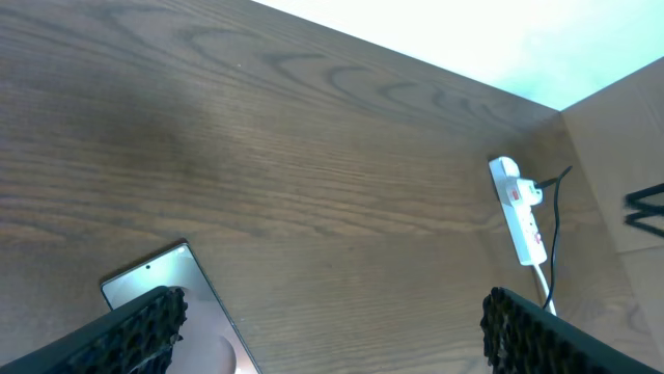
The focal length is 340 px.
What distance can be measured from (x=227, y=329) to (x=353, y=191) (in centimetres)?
23.3

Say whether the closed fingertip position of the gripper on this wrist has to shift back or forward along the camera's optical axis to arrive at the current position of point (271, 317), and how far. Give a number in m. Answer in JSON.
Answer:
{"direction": "forward", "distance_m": 0.251}

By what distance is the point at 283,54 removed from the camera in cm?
48.6

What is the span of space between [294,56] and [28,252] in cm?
38.2

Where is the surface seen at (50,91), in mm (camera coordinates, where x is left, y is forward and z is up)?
(268, 314, 90)

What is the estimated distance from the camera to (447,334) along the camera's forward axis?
18.12 inches

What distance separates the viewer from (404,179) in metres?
0.525

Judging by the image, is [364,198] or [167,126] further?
[364,198]

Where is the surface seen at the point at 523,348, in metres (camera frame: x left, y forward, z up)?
(-0.047, 0.083, -0.040)

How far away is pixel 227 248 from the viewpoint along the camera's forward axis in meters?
0.348

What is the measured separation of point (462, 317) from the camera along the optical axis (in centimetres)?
48.5

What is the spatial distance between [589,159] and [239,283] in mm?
975

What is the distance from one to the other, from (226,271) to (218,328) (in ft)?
0.179

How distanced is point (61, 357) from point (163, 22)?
0.441 metres

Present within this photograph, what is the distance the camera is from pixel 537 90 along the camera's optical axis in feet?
2.812

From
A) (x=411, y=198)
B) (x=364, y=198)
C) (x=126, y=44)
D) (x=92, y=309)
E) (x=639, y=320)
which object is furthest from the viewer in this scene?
(x=639, y=320)

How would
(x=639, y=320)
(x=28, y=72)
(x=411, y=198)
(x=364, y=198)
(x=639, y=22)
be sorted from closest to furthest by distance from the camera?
1. (x=28, y=72)
2. (x=364, y=198)
3. (x=411, y=198)
4. (x=639, y=22)
5. (x=639, y=320)

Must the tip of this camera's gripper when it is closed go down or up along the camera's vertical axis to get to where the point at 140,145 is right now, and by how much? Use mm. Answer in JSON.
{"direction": "up", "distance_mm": 75}

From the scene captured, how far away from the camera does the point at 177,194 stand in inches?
13.42

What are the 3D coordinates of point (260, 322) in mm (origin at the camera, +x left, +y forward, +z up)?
(75, 339, -137)

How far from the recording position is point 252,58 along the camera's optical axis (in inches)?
17.88

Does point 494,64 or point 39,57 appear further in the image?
point 494,64

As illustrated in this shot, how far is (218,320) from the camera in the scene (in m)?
0.310

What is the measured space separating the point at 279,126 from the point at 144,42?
17.8 cm

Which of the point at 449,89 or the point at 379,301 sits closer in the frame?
the point at 379,301

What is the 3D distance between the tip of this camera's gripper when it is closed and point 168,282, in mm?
258

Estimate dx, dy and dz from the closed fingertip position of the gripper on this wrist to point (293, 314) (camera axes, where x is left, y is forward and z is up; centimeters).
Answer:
(4.4, 26.4, -10.2)
